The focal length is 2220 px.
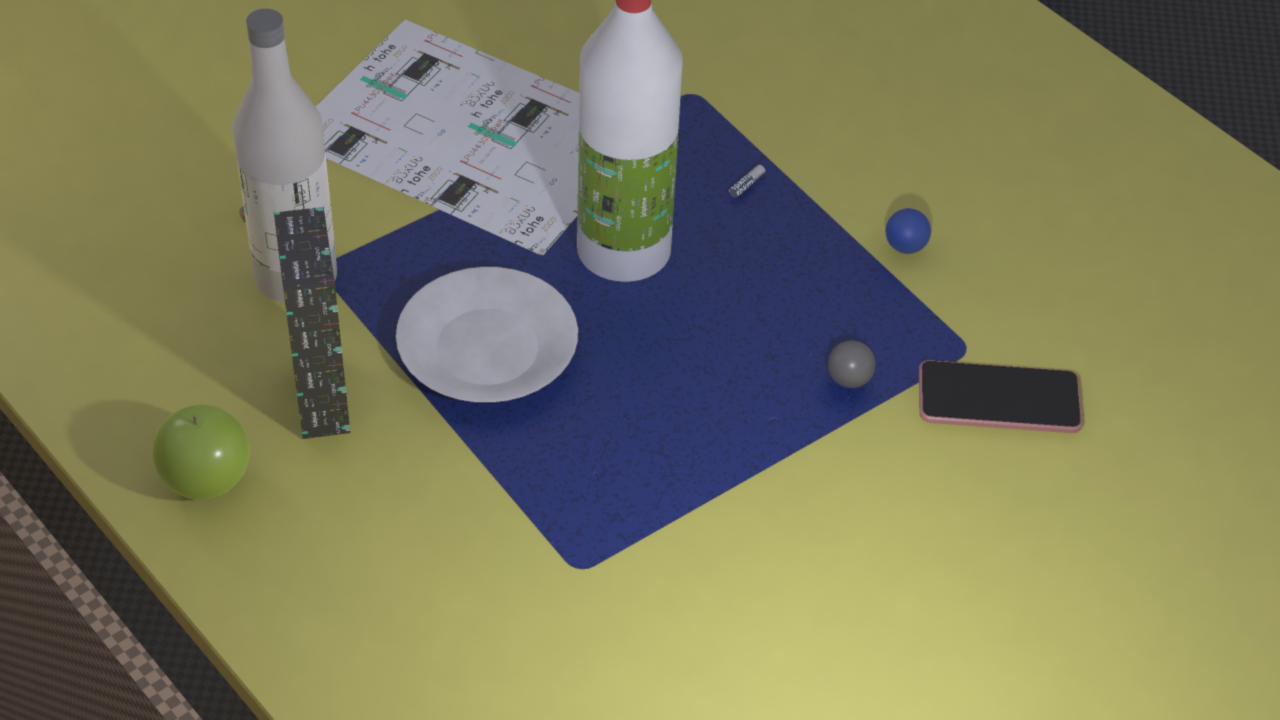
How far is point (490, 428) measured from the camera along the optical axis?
1933 mm

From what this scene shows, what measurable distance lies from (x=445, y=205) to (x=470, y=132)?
0.339 feet

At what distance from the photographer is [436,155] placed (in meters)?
2.154

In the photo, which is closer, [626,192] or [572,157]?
[626,192]

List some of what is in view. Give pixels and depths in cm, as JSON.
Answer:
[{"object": "phone", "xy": [1000, 396], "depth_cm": 196.5}]

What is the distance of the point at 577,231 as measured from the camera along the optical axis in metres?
2.062

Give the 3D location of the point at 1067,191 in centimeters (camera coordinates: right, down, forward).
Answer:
(41.4, -16.3, 215.2)

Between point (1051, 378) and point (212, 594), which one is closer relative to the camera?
point (212, 594)

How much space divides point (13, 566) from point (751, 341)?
0.671 metres

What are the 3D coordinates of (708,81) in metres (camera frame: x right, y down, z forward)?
(0.069, -0.280, 2.239)

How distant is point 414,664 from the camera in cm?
177.2

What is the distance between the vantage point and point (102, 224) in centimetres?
208.1

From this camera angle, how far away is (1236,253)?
2104 mm

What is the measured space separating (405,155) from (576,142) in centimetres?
16.7

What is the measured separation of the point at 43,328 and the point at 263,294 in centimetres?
19.7

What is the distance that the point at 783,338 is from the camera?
2.013m

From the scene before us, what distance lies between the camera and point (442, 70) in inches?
88.00

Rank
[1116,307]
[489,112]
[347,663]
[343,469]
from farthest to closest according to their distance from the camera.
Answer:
[489,112]
[1116,307]
[343,469]
[347,663]
